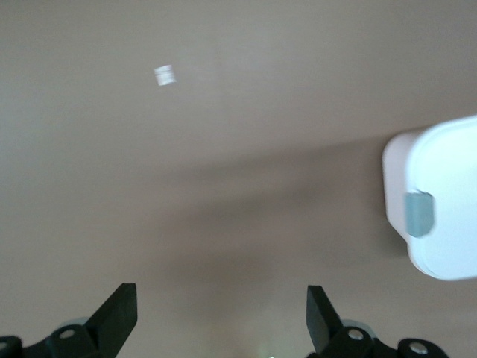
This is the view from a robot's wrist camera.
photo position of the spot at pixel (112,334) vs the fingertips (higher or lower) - lower
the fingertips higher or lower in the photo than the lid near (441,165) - lower
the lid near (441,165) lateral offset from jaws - 11 inches right
